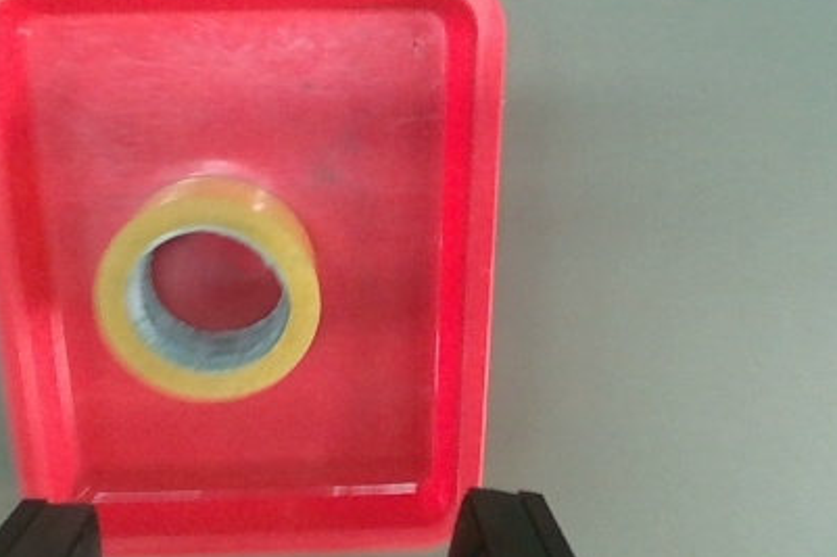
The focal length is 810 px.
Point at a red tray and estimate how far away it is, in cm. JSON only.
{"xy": [335, 84], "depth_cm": 42.6}
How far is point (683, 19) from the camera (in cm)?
42.5
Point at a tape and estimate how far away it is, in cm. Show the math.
Position in the image: (199, 366)
Opposite edges: (94, 288), (318, 288)
Size in the image = 318 - 94 = 224 px
True size ~ 11.4 cm
Distance = focal length * true size / size in the image = 810 * 11.4 / 224 = 41.2 cm
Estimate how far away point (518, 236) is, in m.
0.46
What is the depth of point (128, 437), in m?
0.48
